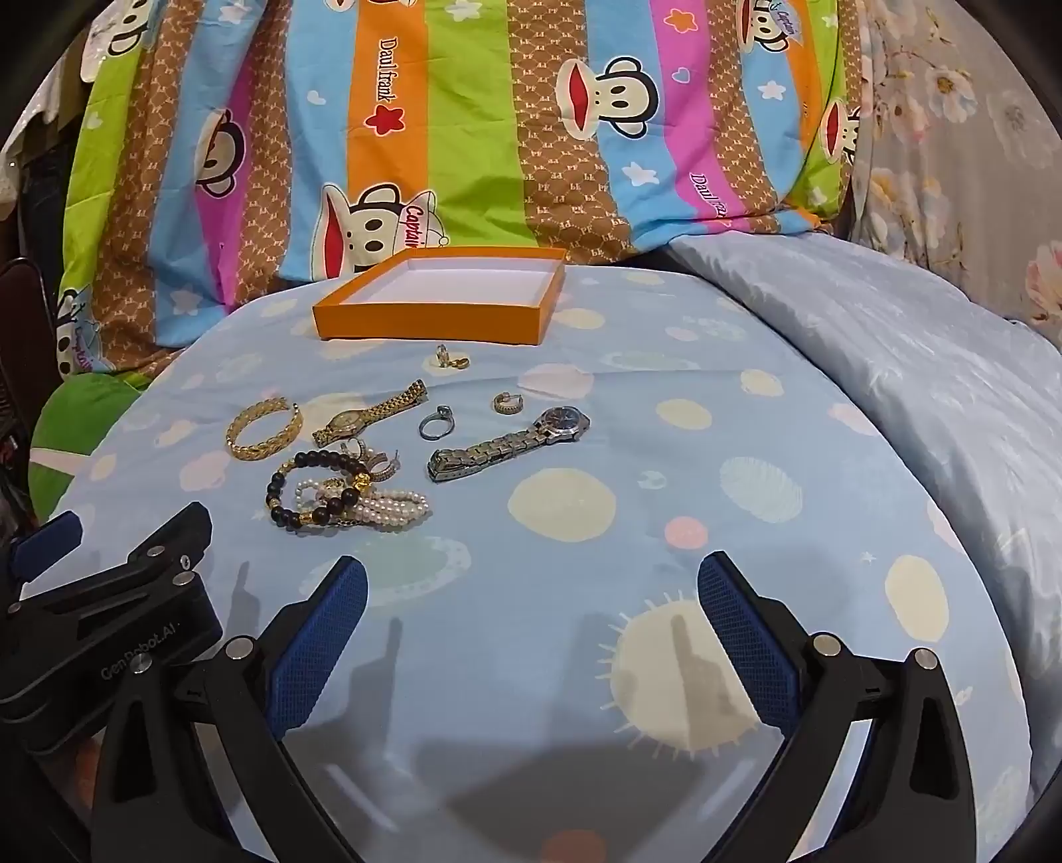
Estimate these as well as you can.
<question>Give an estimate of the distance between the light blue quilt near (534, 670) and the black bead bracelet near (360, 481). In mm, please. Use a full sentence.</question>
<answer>The segment joining the light blue quilt near (534, 670) and the black bead bracelet near (360, 481) has a length of 113 mm.</answer>
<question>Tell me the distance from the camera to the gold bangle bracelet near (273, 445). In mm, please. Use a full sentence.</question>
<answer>The distance between the lens and the gold bangle bracelet near (273, 445) is 217 mm.</answer>
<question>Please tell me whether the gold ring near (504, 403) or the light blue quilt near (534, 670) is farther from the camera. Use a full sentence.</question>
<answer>Of the pair the gold ring near (504, 403) and the light blue quilt near (534, 670), the one farther out is the gold ring.</answer>
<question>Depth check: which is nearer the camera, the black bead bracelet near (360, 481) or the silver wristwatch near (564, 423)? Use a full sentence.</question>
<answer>Between the black bead bracelet near (360, 481) and the silver wristwatch near (564, 423), the lens is nearest to the black bead bracelet.</answer>
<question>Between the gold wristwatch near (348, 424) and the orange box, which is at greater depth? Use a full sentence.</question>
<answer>Between the gold wristwatch near (348, 424) and the orange box, the greater distance from the camera belongs to the orange box.</answer>
